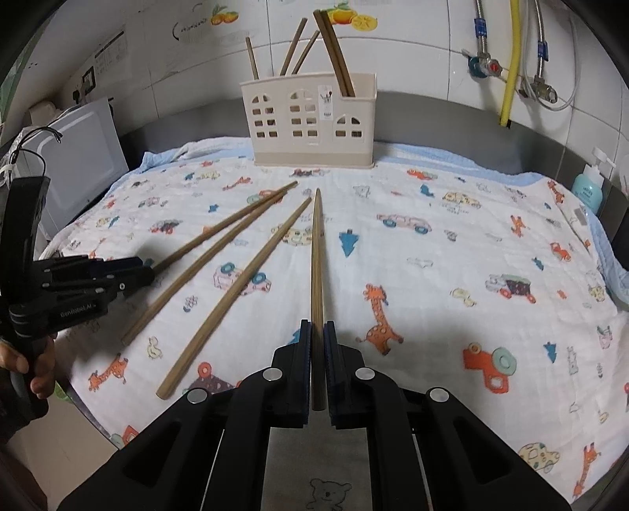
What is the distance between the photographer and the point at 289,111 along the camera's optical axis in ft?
0.939

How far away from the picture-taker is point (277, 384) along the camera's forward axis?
0.075 m

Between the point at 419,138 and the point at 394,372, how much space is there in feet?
1.358

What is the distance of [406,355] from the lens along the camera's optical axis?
0.134m

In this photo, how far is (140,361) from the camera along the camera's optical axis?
0.445 ft

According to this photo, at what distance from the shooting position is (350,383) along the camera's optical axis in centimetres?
7.8

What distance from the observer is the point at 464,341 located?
0.442 feet

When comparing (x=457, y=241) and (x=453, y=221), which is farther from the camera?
(x=453, y=221)

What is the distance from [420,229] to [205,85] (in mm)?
523

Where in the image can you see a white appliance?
(82, 157)

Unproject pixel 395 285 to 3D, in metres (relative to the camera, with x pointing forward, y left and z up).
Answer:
(0.175, -0.062, -0.013)

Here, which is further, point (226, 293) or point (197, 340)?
point (226, 293)

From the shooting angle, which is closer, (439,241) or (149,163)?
(439,241)

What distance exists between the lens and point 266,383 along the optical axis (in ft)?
0.244

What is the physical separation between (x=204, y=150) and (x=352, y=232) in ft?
1.330

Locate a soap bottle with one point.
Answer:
(587,189)

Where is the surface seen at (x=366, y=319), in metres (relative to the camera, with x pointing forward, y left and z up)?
(0.156, -0.035, -0.035)

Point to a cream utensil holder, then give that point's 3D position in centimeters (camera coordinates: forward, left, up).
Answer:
(310,122), at (29.4, 0.4, 20.2)

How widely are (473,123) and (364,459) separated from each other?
0.506m

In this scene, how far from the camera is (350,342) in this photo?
145mm
